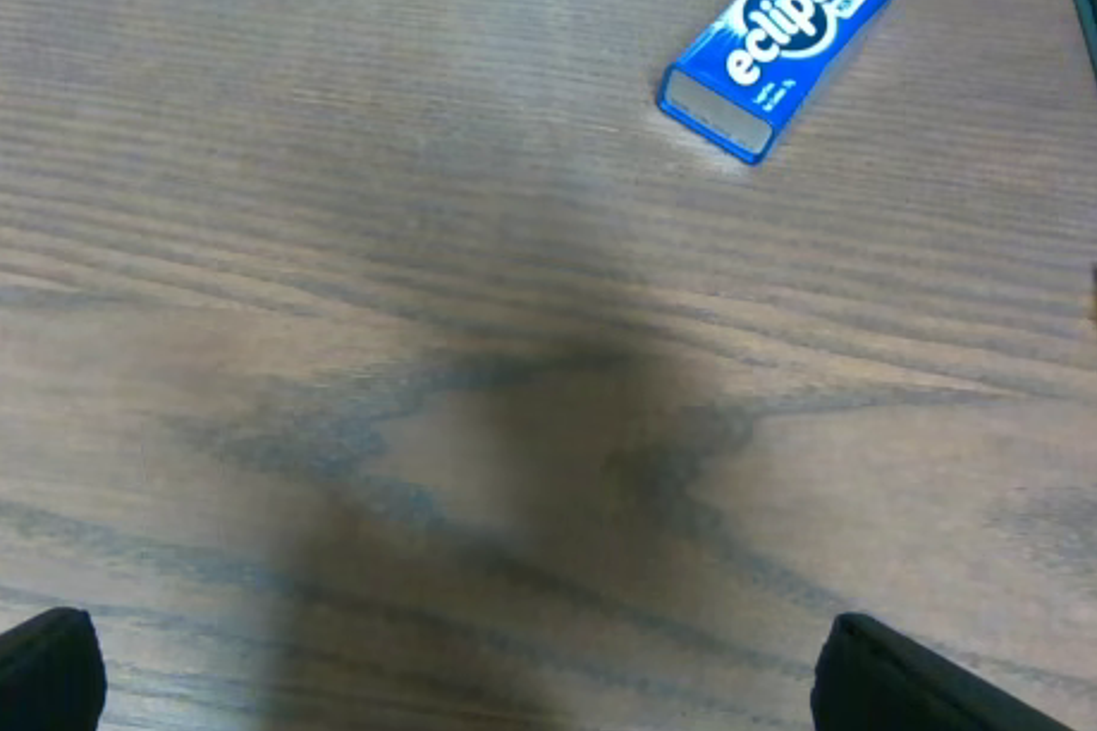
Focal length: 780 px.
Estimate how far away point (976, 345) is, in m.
0.219
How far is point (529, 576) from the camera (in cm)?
19.6
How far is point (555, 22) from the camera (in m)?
0.263
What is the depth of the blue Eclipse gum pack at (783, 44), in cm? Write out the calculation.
True size ≈ 3.4 cm
Endpoints: (733, 4), (820, 74)
Apparent size = √((820 - 733)² + (74 - 4)²) = 112 px
Distance = focal length · true size / apparent size = 780 · 3.4 / 112 = 23.7 cm
